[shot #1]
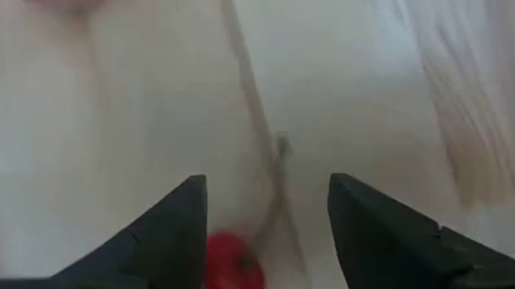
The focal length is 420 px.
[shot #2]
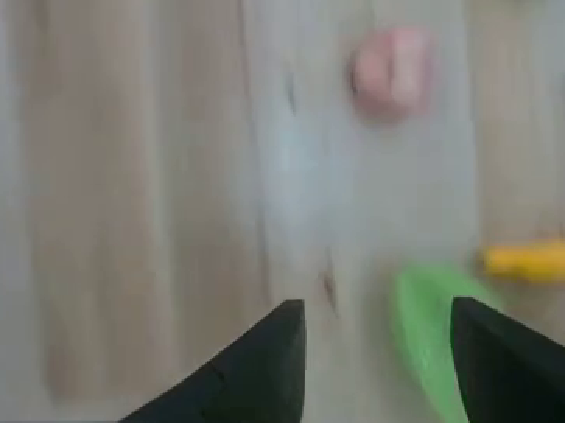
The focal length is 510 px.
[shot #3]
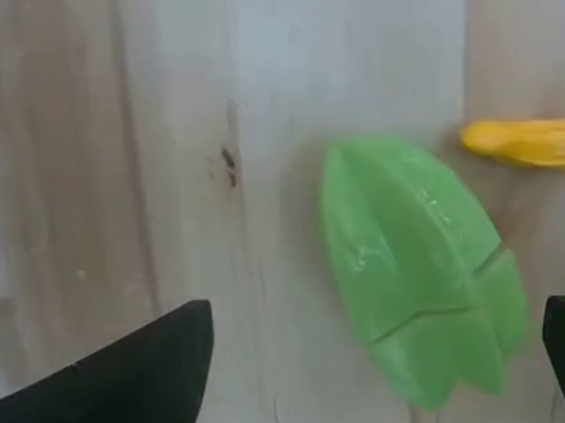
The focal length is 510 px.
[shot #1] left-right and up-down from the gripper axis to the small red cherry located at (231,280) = left: 1.0 cm and down: 2.0 cm
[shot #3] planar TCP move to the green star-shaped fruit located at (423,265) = right: 1.3 cm and up: 0.2 cm
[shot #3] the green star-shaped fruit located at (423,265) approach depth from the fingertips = 2.2 cm
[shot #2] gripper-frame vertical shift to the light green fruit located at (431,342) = down: 4.9 cm
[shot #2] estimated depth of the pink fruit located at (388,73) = 19.2 cm
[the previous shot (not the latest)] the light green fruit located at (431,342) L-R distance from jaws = right: 2.6 cm
